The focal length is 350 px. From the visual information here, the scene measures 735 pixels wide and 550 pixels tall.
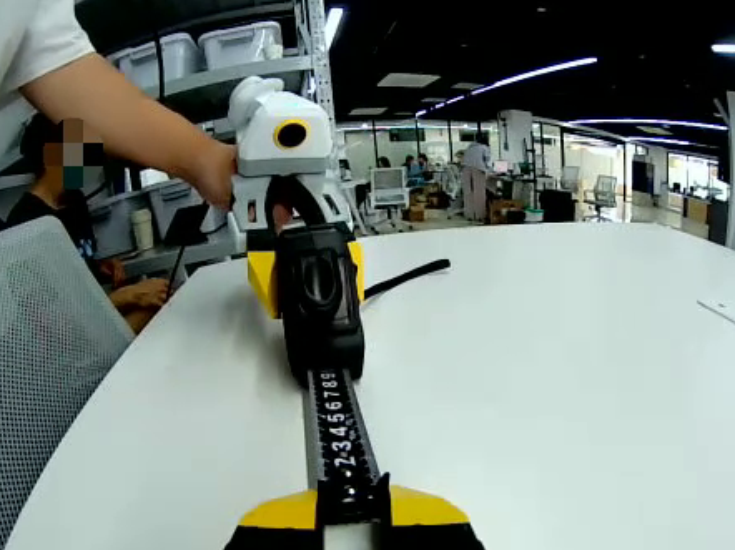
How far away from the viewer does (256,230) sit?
24.9cm

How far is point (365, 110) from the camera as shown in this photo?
5.531 m

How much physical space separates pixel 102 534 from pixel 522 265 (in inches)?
17.95

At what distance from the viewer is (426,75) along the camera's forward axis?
4775 mm

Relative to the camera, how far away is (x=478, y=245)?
0.513 m

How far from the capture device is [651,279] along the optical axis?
33.0 cm

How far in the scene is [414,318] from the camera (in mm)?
279

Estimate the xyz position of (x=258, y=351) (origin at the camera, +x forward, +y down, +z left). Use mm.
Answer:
(246, 55, 81)

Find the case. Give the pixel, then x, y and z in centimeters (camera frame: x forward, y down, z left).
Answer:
(316,298), at (18.7, 1.2, 2.7)

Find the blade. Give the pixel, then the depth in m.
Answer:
(335, 426), 0.142 m

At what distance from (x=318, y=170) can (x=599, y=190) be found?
5.781m

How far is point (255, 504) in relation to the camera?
11.4cm

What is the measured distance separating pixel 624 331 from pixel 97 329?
0.459 m

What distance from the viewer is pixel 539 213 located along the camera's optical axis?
4.137 m

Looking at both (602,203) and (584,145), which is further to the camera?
(584,145)

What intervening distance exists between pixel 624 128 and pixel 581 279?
709.4 cm

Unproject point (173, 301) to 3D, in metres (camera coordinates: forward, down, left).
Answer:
(0.390, 0.027, 0.241)

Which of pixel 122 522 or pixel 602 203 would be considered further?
pixel 602 203

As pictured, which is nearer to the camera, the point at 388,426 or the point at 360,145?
the point at 388,426
